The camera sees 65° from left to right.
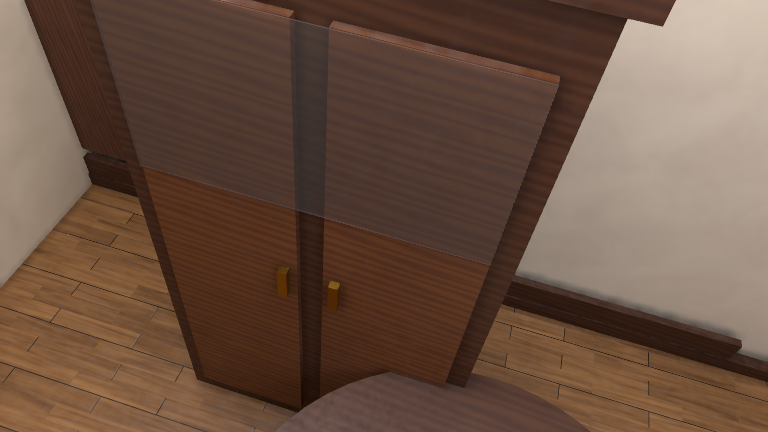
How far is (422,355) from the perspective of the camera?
1920 mm

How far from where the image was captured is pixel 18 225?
9.524 ft

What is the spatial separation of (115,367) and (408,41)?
2.243m

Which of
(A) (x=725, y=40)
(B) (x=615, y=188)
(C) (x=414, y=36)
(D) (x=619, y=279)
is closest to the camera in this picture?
(C) (x=414, y=36)

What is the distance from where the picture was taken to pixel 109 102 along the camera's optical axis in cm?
150.7

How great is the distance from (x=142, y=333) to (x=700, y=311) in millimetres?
2633

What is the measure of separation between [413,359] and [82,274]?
6.284 ft

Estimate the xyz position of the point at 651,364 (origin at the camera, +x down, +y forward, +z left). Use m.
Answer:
(0.731, 2.954, -1.318)

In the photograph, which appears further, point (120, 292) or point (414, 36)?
point (120, 292)

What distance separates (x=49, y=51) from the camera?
2745mm

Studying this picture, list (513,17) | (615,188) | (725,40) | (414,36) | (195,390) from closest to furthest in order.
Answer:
(513,17)
(414,36)
(725,40)
(615,188)
(195,390)

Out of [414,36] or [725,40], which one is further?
[725,40]

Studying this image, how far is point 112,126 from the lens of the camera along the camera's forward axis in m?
3.006

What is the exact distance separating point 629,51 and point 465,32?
117.5cm

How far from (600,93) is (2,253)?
2.755 metres

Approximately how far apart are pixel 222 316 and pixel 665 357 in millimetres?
2183

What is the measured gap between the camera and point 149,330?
9.273ft

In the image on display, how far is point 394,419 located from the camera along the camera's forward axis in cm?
195.5

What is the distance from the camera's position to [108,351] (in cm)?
273.9

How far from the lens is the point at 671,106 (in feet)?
6.969

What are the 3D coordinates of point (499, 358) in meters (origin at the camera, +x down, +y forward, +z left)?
(0.689, 2.899, -0.558)

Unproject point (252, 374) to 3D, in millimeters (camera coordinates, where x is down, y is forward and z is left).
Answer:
(637, 2411, 529)

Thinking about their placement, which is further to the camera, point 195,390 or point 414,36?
point 195,390
